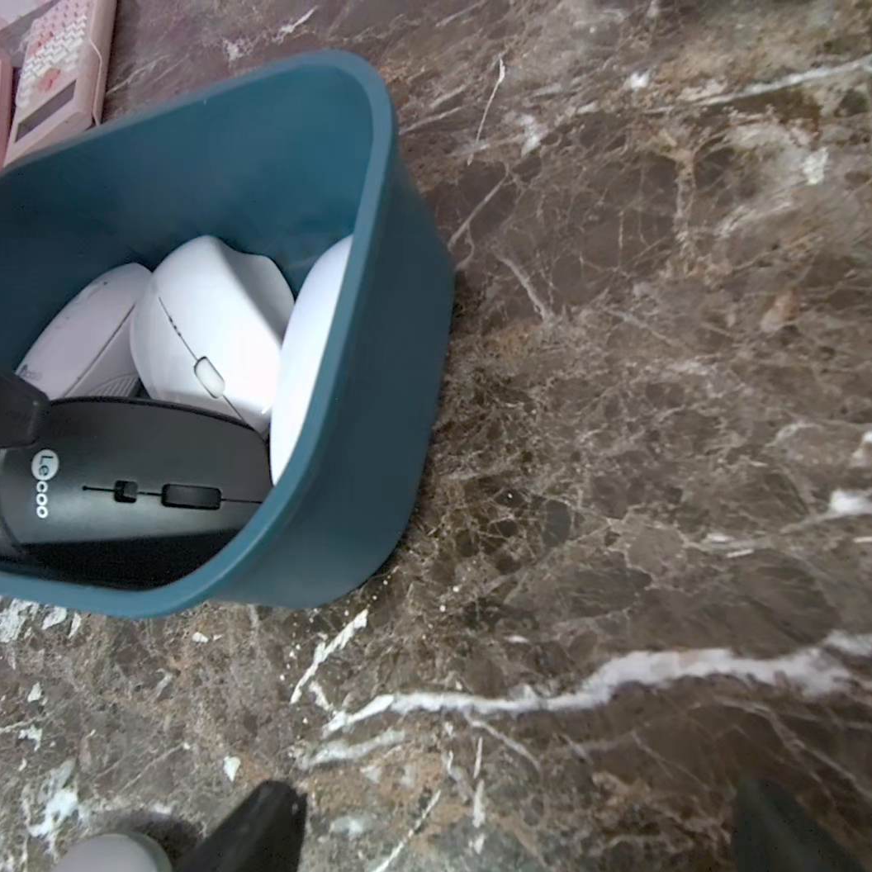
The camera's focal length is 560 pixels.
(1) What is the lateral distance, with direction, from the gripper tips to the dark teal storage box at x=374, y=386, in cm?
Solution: Left 3.7 cm.
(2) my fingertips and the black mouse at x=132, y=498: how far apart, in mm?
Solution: 159 mm.
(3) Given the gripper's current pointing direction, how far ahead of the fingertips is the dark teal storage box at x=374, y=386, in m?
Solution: 0.083 m.
